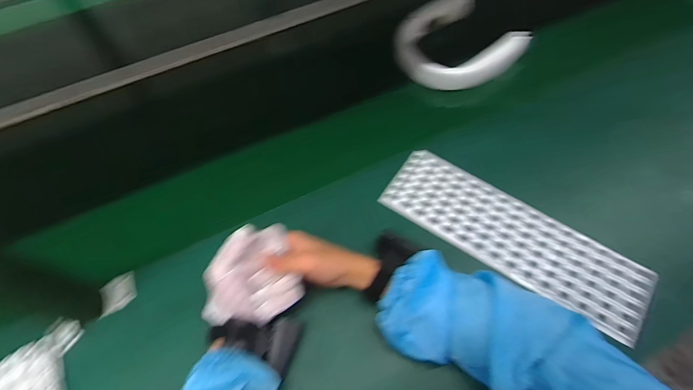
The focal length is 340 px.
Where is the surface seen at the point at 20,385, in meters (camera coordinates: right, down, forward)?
(-0.376, 0.220, 0.395)

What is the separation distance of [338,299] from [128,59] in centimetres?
110.8

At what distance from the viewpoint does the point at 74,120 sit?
51.4 cm

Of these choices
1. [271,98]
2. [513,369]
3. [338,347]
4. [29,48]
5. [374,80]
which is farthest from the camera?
[29,48]

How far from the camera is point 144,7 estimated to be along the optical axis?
1040 millimetres

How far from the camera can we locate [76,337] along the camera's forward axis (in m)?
0.44

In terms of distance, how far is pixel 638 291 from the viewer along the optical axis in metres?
0.43

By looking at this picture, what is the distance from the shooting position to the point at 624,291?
1.423 feet

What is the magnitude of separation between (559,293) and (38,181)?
719 mm

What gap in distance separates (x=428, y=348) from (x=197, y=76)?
33.16 inches

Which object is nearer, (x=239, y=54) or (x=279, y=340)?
(x=279, y=340)

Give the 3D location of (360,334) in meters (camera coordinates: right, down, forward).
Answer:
(0.017, 0.177, 0.435)

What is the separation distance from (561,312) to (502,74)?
0.48 metres

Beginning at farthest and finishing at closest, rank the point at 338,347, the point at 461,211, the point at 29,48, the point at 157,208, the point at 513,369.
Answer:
the point at 29,48 > the point at 157,208 > the point at 461,211 > the point at 338,347 > the point at 513,369

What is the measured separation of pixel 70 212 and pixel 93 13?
763 mm

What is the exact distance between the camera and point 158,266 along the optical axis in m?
0.58

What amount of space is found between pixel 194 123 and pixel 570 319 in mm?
902

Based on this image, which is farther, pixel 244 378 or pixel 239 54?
pixel 239 54

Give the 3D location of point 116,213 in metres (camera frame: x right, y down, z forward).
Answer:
(-0.372, 0.029, 0.553)

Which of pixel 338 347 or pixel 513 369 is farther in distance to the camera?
pixel 338 347

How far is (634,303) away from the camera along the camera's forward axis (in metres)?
0.43

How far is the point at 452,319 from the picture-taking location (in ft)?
1.18

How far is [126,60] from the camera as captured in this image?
43.12 inches
